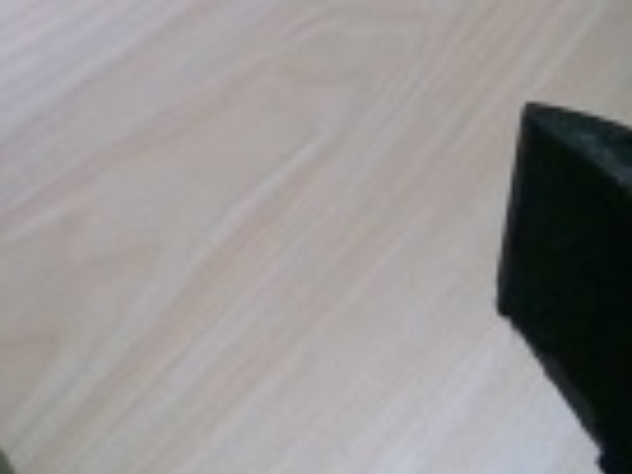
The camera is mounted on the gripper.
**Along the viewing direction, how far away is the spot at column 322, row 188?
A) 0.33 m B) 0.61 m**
A

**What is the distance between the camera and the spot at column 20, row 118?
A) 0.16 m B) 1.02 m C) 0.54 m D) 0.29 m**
D

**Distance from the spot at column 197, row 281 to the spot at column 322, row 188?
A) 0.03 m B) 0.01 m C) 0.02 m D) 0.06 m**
D

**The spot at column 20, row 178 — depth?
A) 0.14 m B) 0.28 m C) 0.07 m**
B

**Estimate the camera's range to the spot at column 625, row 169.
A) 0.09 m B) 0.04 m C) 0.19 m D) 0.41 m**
A

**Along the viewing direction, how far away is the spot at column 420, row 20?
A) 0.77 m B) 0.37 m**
B

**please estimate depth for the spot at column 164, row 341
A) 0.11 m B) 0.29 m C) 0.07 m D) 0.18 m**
B

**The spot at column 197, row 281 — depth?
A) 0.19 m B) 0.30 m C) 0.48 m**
B

